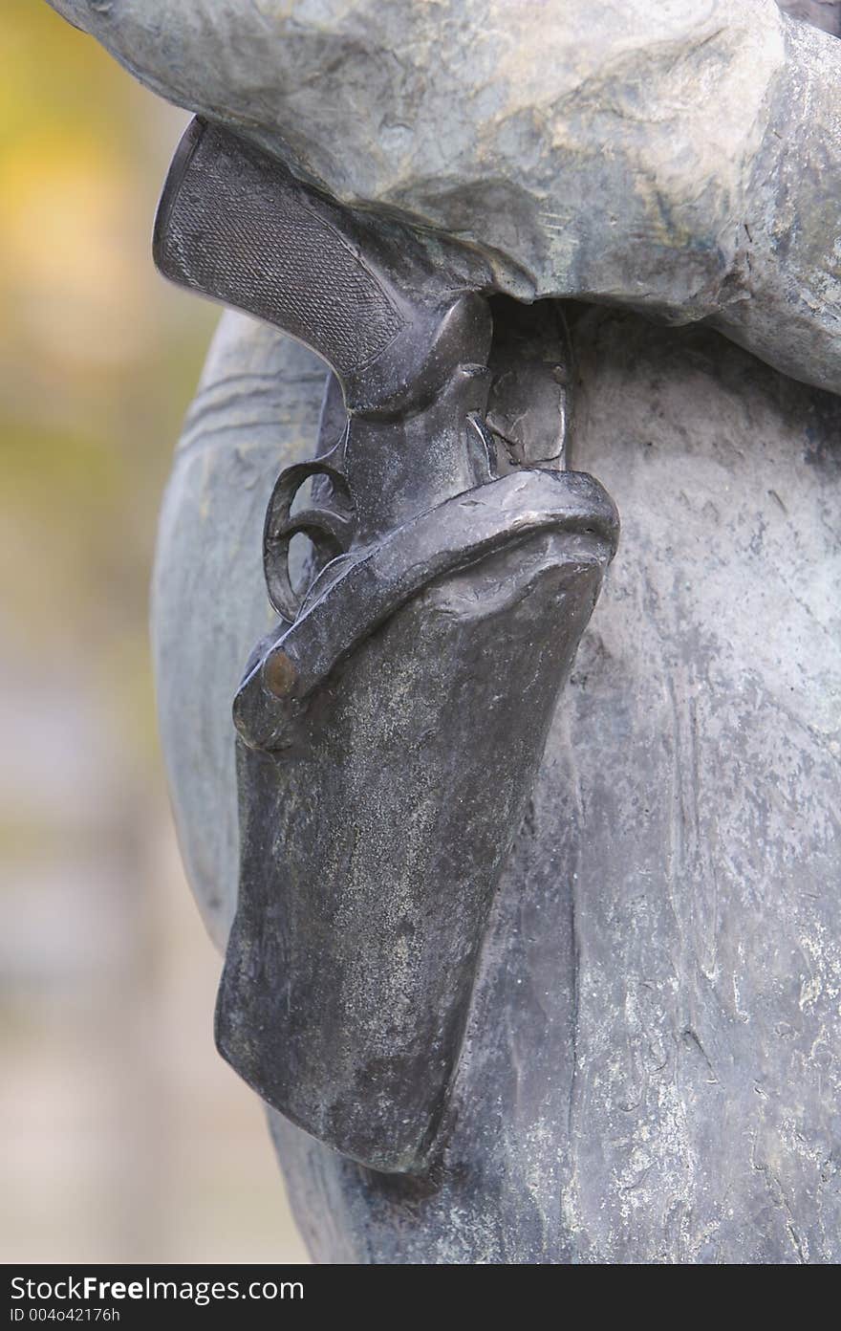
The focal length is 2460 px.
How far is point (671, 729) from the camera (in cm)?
77.4
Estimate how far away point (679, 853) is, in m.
0.77
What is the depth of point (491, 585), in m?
0.71
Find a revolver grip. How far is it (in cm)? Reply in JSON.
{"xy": [270, 249], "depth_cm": 74.4}
